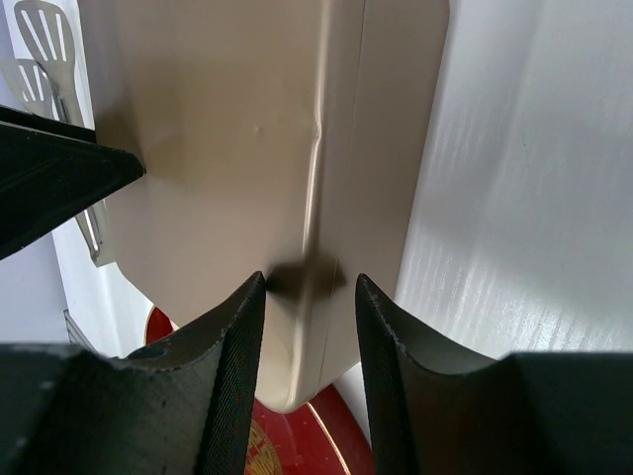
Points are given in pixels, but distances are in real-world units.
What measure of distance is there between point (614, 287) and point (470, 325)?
0.180ft

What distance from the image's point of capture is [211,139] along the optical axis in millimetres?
150

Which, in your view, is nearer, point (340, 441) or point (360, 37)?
point (360, 37)

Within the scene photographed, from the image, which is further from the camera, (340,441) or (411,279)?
(340,441)

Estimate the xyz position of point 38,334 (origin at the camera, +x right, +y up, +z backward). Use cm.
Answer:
(-54.4, -19.0, -74.4)

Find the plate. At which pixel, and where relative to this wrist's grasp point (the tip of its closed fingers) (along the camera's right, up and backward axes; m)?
[307, 440], offset (-0.005, -0.124, -0.119)

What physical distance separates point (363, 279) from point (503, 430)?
0.100 metres

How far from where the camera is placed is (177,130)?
6.53 inches

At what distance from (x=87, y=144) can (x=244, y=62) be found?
10.0 cm

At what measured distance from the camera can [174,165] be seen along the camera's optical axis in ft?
0.573

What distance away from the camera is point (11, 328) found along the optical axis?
0.704 meters

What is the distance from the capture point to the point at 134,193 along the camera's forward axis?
215mm

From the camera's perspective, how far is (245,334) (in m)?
0.102

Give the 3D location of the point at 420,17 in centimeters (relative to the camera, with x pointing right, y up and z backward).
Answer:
(3.4, 7.3, -12.8)

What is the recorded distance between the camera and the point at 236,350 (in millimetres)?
91

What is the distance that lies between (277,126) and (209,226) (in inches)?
2.47

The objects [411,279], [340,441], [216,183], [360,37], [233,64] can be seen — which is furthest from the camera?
[340,441]

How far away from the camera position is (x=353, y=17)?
4.14 inches

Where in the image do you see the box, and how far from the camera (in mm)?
(218, 129), 145 mm
